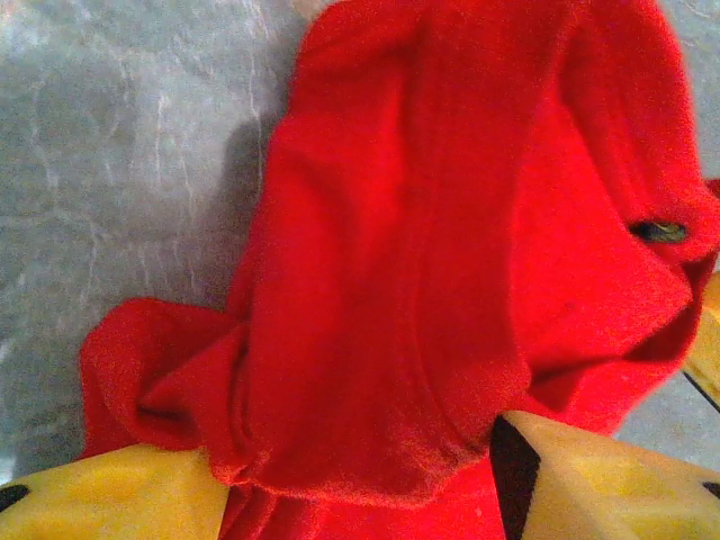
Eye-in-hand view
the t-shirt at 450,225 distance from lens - 9.7 centimeters
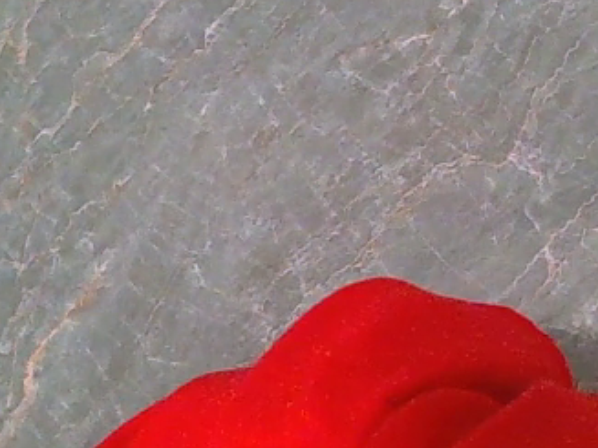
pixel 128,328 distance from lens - 38.9 centimeters
